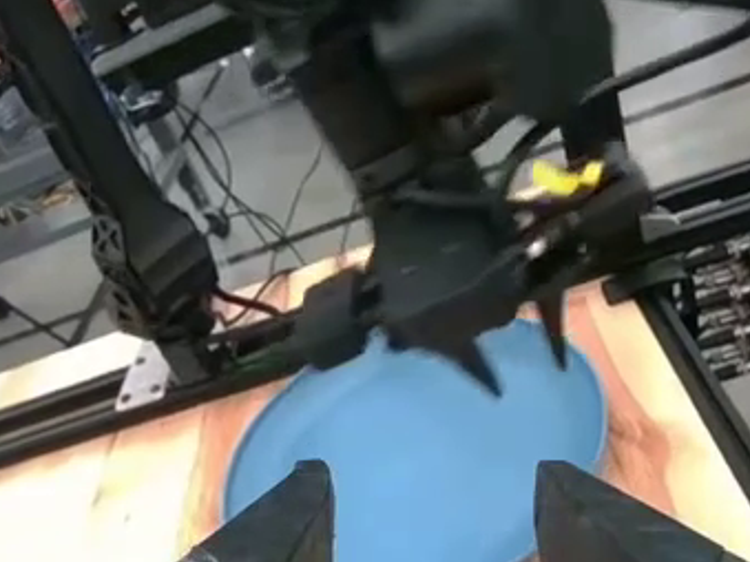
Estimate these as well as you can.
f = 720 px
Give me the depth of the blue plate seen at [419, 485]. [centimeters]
47.3
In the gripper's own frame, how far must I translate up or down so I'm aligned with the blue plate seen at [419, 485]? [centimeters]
down by 17.7
